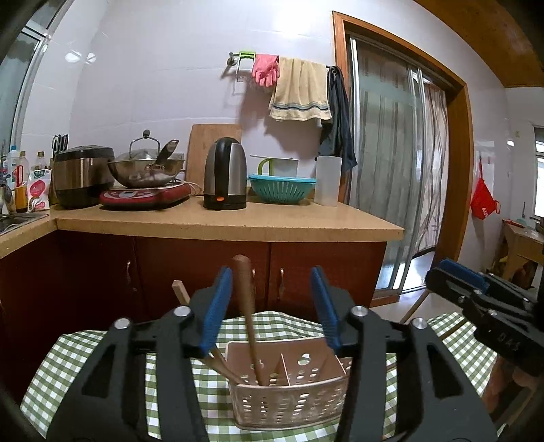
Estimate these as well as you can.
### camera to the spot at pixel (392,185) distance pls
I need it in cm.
Somewhere near 142.3 cm.

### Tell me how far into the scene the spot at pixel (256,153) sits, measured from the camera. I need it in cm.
The depth is 100.8 cm.

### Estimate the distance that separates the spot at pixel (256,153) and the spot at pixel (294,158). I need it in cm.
Somewhere around 19.9 cm.

